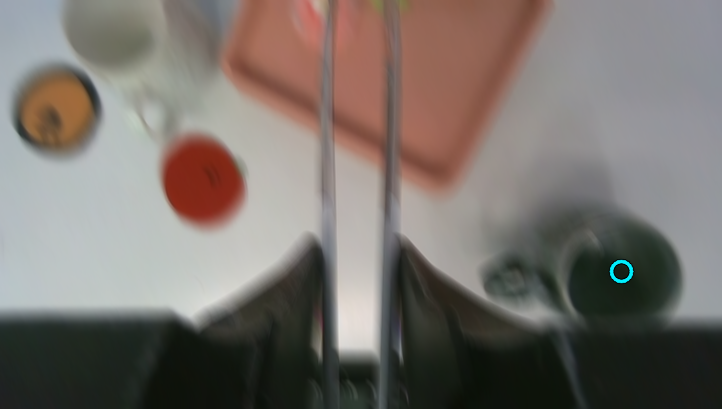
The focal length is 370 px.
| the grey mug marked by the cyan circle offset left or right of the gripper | 21.6 centimetres to the right |
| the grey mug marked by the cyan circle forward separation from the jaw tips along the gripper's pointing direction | 6.5 centimetres |
